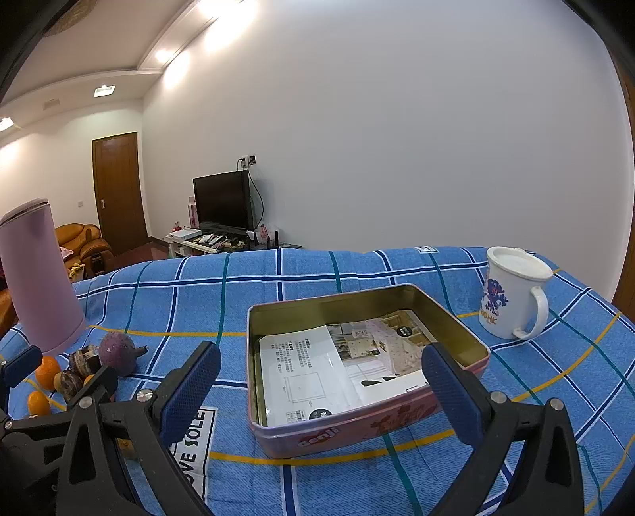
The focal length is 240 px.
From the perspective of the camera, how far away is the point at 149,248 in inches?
131.75

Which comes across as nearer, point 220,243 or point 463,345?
point 463,345

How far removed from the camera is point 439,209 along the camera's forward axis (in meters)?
1.070

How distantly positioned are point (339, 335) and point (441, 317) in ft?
0.385

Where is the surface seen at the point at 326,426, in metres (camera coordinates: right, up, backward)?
(0.004, -0.097, -0.132)

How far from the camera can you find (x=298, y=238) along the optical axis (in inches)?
64.88

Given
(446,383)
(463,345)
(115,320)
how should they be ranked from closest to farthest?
(446,383), (463,345), (115,320)

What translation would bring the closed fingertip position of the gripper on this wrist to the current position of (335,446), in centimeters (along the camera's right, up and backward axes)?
(1.0, -8.9, -1.6)

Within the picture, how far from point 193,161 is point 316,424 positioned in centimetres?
270.6

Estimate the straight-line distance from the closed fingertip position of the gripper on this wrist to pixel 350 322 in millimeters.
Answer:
170

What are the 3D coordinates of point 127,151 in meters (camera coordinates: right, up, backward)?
(-3.318, 2.108, -2.795)

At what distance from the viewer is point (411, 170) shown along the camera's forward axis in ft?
3.556

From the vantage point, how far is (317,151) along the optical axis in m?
1.336

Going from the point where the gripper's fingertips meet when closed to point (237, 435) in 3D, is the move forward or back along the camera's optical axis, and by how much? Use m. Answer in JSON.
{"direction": "forward", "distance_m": 0.025}

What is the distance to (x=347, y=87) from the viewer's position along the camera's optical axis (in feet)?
3.518

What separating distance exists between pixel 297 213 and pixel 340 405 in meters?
1.503

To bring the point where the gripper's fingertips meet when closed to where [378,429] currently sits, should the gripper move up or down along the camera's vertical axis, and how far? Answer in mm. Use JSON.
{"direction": "down", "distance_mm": 77}

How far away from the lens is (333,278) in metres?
0.328

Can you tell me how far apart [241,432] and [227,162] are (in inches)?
83.10

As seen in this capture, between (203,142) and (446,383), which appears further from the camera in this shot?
(203,142)

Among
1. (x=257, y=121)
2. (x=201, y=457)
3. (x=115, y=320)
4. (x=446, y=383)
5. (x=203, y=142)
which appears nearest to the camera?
(x=446, y=383)

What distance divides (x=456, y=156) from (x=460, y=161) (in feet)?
0.114

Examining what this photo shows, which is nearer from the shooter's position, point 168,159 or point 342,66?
point 342,66

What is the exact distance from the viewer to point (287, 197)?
62.42 inches

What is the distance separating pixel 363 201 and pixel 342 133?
0.415m

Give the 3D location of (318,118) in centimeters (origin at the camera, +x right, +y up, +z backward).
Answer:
(-1.4, 92.8, -125.1)

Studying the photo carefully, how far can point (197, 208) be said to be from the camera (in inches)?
79.53
